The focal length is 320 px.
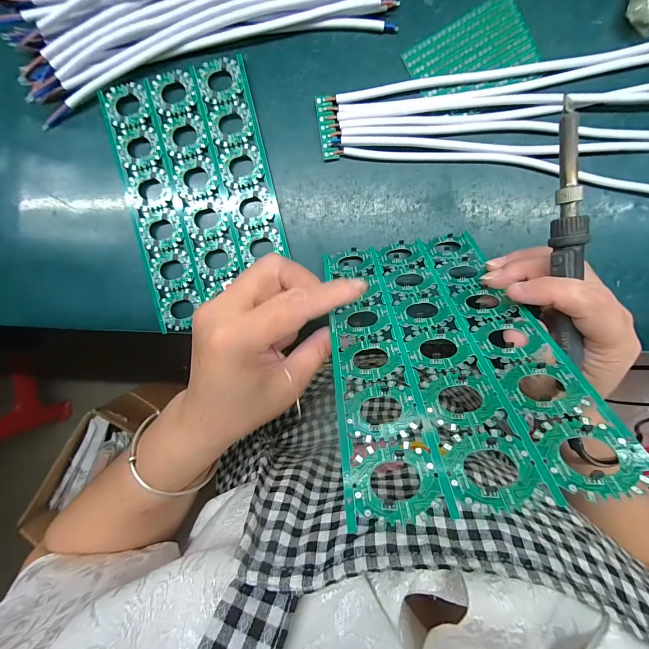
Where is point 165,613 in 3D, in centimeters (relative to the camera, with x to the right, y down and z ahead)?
(-7.1, 13.0, 14.7)

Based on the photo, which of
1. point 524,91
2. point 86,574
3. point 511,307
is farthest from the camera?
point 524,91

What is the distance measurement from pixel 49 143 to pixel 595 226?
1.516 ft

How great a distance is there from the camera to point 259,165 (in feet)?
0.859

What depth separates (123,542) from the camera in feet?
0.821

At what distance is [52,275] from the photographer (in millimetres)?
282

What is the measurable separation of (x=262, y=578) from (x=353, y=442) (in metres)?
0.068

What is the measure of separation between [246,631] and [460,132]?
13.04 inches

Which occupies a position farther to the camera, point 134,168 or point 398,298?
point 134,168

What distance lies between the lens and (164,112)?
26.3 cm

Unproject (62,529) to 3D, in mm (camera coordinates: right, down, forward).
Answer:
(-201, 158, 254)

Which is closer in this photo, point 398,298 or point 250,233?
point 398,298

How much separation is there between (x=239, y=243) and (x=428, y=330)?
169 mm

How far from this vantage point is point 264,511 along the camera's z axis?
171 mm

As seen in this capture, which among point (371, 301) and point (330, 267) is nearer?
point (371, 301)

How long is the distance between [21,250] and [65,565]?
25.3 centimetres

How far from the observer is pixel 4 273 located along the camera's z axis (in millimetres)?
288

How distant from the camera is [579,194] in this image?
17.1 cm

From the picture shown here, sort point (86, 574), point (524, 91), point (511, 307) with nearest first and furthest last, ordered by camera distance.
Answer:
point (511, 307) < point (86, 574) < point (524, 91)

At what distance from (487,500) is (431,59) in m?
0.309

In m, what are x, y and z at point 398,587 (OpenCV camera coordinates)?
(0.030, 0.106, 0.129)

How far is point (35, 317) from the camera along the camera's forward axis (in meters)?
0.281

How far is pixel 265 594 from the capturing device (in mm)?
134
